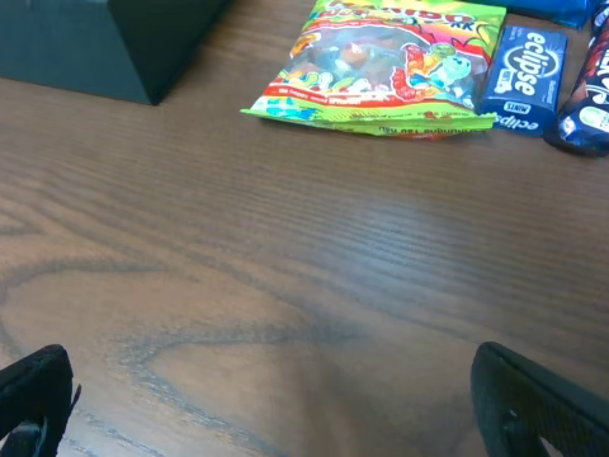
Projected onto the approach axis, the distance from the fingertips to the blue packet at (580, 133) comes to 6 inches.
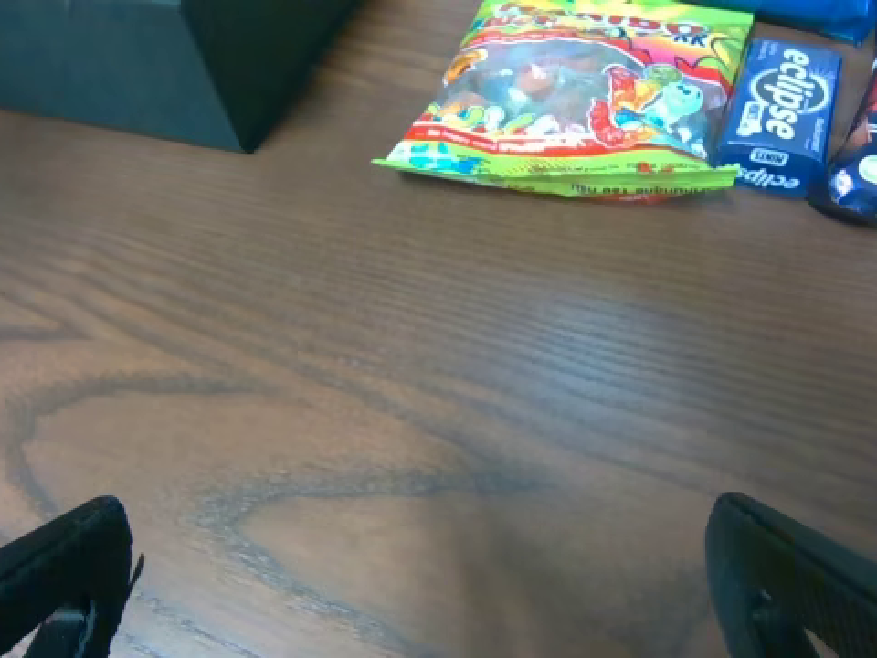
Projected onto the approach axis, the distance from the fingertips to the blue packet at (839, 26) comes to 10 inches.
